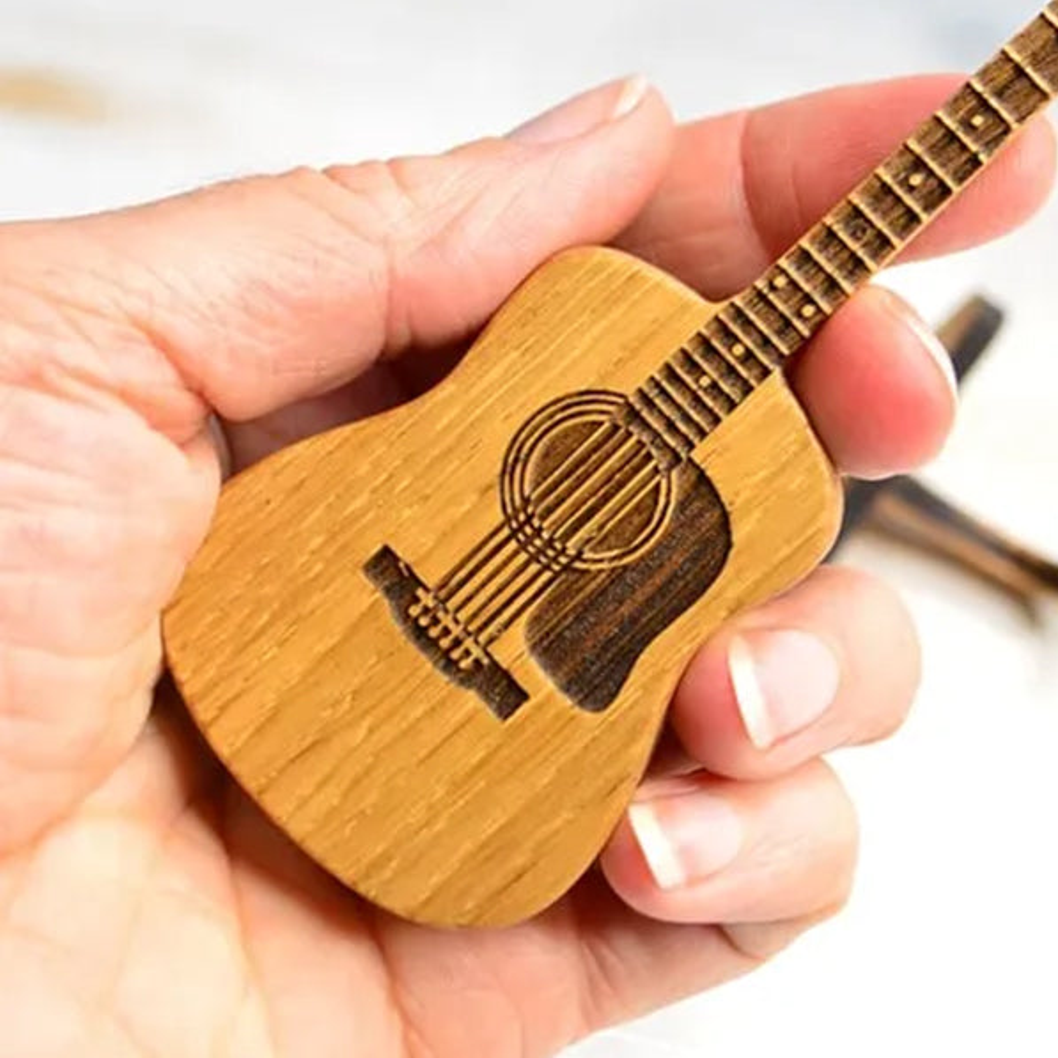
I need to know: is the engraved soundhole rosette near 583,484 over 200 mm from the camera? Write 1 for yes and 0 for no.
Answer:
1
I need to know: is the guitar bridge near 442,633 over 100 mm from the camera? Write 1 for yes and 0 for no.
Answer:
1
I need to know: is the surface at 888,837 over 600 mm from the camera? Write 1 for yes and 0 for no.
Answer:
0
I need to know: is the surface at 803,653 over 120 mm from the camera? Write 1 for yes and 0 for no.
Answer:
1
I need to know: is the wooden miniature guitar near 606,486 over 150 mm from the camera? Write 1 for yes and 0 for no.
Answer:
1
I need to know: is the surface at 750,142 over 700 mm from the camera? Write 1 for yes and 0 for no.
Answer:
0
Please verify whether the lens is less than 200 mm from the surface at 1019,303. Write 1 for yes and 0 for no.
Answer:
0
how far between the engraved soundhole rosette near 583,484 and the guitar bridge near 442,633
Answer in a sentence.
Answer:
That's roughly 19 mm.
